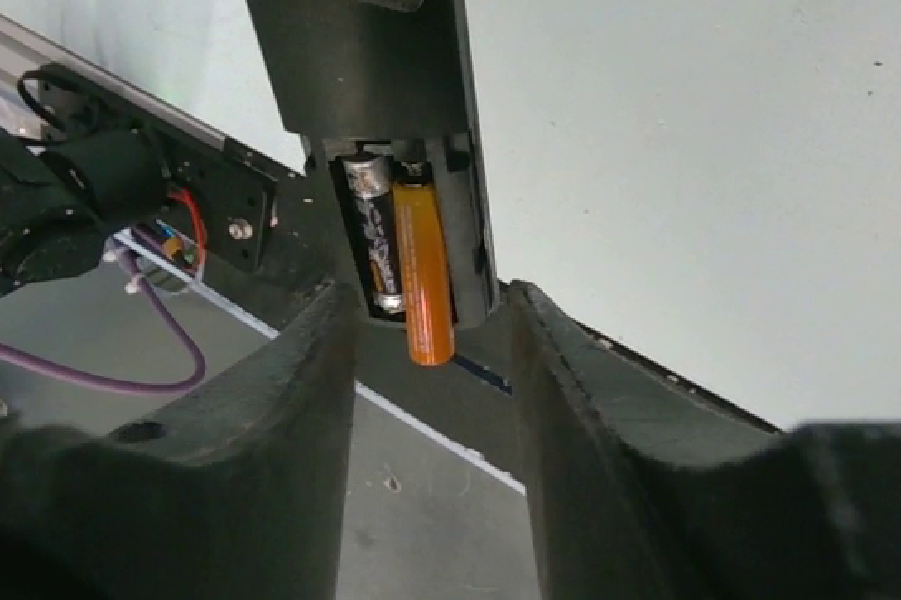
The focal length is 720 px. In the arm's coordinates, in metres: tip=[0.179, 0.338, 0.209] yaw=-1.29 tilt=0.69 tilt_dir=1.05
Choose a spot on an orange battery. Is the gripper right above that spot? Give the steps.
Orange battery: pixel (424, 285)
Where the gripper would land: (444, 286)
Gap right in the picture ≈ -0.004 m
Gap up in the picture ≈ 0.001 m
Picture right, in the arm's axes = (cos(yaw), sin(yaw)) = (cos(-1.29), sin(-1.29)) = (0.277, -0.961)
Picture up, in the arm's axes = (-sin(yaw), cos(yaw)) = (0.961, 0.277)
Move = gap right × picture right + gap up × picture up = -0.004 × (0.277, -0.961) + 0.001 × (0.961, 0.277) = (0.000, 0.004) m
New position = tip + move = (0.179, 0.338) + (0.000, 0.004) = (0.179, 0.342) m
Distance to move = √(0.000² + 0.004²) = 0.004 m
Lined up (within 0.02 m)? 0.004 < 0.02, so yes
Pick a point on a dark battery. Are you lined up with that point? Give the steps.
Dark battery: pixel (375, 247)
Where the gripper would land: (444, 286)
Gap right in the picture ≈ -0.017 m
Gap up in the picture ≈ 0.006 m
Picture right, in the arm's axes = (cos(yaw), sin(yaw)) = (cos(-1.29), sin(-1.29)) = (0.277, -0.961)
Picture up, in the arm's axes = (-sin(yaw), cos(yaw)) = (0.961, 0.277)
Move = gap right × picture right + gap up × picture up = -0.017 × (0.277, -0.961) + 0.006 × (0.961, 0.277) = (0.001, 0.018) m
New position = tip + move = (0.179, 0.338) + (0.001, 0.018) = (0.180, 0.356) m
Distance to move = √(0.001² + 0.018²) = 0.018 m
Lined up (within 0.02 m)? 0.018 < 0.02, so yes
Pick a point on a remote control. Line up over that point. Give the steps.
Remote control: pixel (366, 62)
Where the gripper would land: (444, 286)
Gap right in the picture ≈ -0.008 m
Gap up in the picture ≈ 0.050 m
Picture right, in the arm's axes = (cos(yaw), sin(yaw)) = (cos(-1.29), sin(-1.29)) = (0.277, -0.961)
Picture up, in the arm's axes = (-sin(yaw), cos(yaw)) = (0.961, 0.277)
Move = gap right × picture right + gap up × picture up = -0.008 × (0.277, -0.961) + 0.050 × (0.961, 0.277) = (0.046, 0.022) m
New position = tip + move = (0.179, 0.338) + (0.046, 0.022) = (0.225, 0.360) m
Distance to move = √(0.046² + 0.022²) = 0.051 m
Lined up to begin with (within 0.02 m)? 0.051 ≥ 0.02, so no
